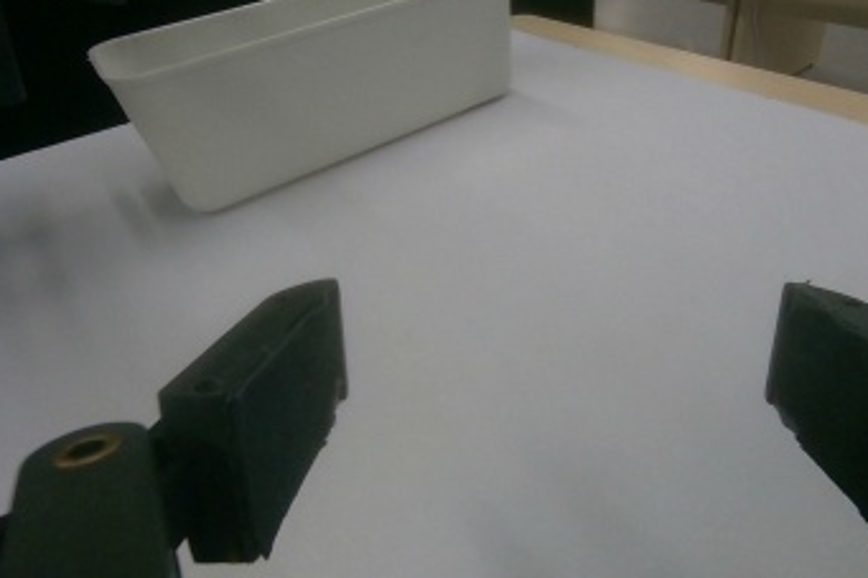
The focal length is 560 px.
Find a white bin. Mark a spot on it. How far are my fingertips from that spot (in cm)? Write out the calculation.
Where the fingertips would meet: at (549, 304), depth: about 11.2 cm
White bin: at (268, 87), depth: about 33.7 cm
Ahead = object depth - fingertip depth = 33.7 - 11.2 = 22.5 cm
Right of the fingertips: about -15.4 cm
Down from the fingertips: about -11.9 cm
Total distance = sqrt(ahead^2 + right^2 + down^2) = sqrt(22.5^2 + (-15.4)^2 + (-11.9)^2) = 29.7 cm
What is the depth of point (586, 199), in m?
0.333
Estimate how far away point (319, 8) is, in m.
0.425
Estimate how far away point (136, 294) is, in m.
0.302
